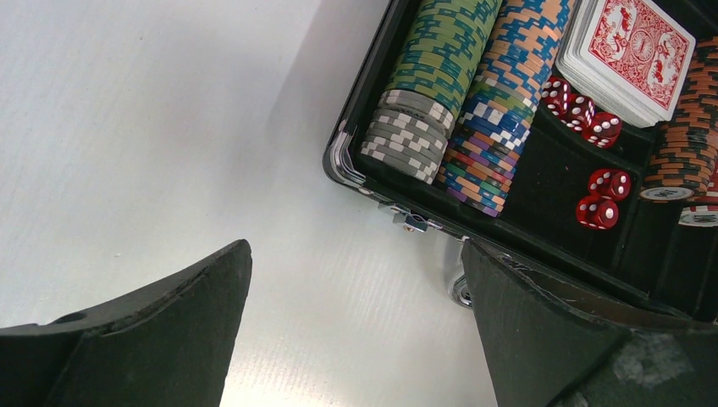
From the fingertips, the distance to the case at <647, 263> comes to 22.3 cm.
